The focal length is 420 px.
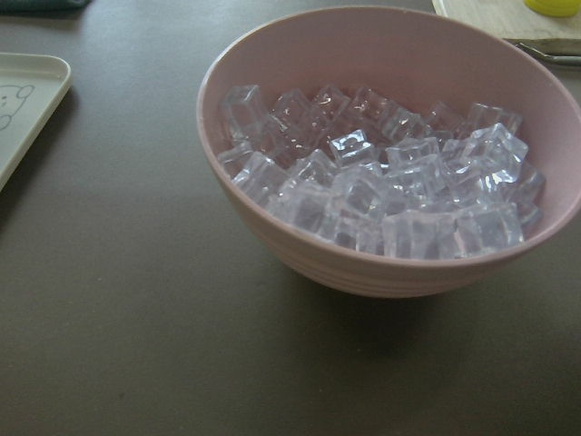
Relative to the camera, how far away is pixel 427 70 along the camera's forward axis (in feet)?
0.84

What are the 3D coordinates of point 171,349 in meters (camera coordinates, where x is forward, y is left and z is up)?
(0.222, 0.063, -0.068)

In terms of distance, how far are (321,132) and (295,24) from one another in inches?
2.51

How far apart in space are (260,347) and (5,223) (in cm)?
18.2

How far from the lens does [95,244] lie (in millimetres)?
260

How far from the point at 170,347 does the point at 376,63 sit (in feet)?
0.67

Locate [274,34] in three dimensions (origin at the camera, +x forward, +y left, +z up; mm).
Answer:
(239, 9, 105)

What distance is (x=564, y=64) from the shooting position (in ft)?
1.30

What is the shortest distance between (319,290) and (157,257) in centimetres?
10.0

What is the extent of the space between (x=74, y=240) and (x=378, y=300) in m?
0.19

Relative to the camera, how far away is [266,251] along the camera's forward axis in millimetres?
262

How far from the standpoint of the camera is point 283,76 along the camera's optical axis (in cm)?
25.1

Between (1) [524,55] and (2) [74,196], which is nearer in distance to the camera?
(1) [524,55]

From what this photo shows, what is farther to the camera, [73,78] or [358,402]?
[73,78]

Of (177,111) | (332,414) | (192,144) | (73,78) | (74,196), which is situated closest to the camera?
(332,414)

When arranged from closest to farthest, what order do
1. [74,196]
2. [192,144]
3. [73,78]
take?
1. [74,196]
2. [192,144]
3. [73,78]

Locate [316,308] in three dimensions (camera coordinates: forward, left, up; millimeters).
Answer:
(239, -14, -50)

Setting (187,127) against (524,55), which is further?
(187,127)

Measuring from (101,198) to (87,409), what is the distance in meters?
0.14

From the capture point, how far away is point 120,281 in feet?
0.81

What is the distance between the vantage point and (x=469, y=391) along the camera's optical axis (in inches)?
8.44

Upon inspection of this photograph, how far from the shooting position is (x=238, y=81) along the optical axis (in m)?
0.23

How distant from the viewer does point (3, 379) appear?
0.21m
